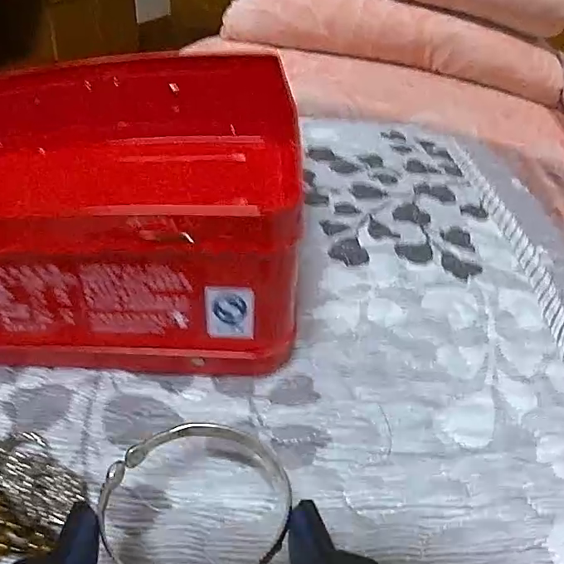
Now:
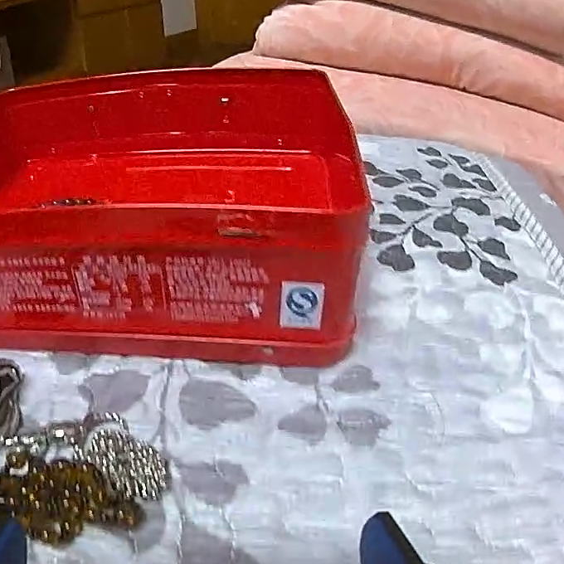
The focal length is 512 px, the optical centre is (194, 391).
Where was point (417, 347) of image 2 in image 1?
[366, 351]
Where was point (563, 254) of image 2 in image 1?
[534, 244]
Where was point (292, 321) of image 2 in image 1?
[221, 330]
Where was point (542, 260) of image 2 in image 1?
[510, 250]
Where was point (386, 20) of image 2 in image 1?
[356, 2]
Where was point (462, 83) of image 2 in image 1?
[435, 65]
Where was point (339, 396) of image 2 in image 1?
[275, 409]
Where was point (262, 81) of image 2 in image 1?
[211, 68]
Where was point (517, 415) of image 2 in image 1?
[476, 427]
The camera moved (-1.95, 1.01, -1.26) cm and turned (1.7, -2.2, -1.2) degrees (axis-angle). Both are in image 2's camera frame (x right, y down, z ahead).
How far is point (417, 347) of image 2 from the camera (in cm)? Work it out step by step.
In image 1: (366, 351)
Lens distortion: too large to triangulate
Depth ≈ 20.0 cm
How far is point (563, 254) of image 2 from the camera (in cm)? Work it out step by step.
In image 1: (534, 244)
Lens distortion: too large to triangulate
Depth ≈ 24.6 cm
